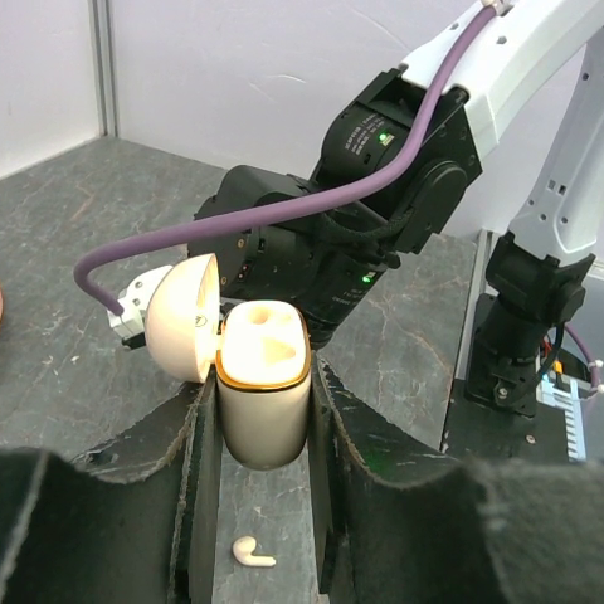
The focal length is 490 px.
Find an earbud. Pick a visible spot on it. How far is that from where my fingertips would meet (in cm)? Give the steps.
Where the fingertips would meet: at (267, 365), depth ≈ 14.9 cm
Earbud: at (242, 550), depth ≈ 34.6 cm
Ahead = object depth - fingertip depth = 34.6 - 14.9 = 19.7 cm
Right of the fingertips ≈ -2.0 cm
Down from the fingertips ≈ 15.6 cm
Total distance = √(ahead² + right² + down²) = √(19.7² + (-2.0)² + 15.6²) = 25.2 cm
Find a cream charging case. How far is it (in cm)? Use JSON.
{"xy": [263, 397], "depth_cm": 11.0}
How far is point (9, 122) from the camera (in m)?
0.768
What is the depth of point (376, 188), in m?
0.216
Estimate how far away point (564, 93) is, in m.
0.669
